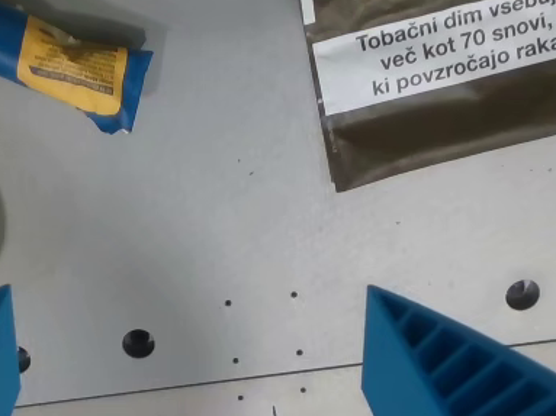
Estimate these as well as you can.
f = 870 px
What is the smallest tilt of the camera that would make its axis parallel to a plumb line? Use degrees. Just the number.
20
